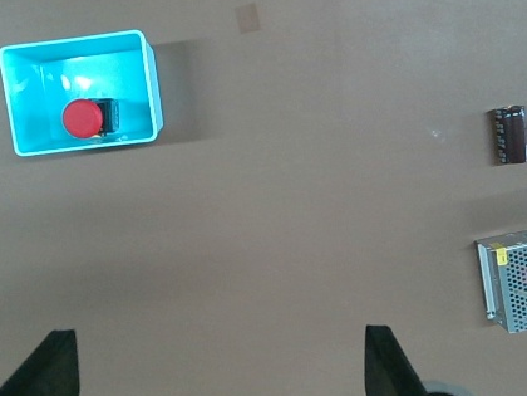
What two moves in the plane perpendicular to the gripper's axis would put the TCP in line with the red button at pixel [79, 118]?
Left: 16.0 cm; up: 7.0 cm
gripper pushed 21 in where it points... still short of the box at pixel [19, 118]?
Nope
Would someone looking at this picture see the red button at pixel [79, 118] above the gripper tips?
Yep
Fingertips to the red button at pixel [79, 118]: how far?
35.9 cm
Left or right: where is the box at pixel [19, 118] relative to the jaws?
Left
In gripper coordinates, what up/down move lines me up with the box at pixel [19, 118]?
Up: 7.0 cm
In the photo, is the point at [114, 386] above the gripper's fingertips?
Nope
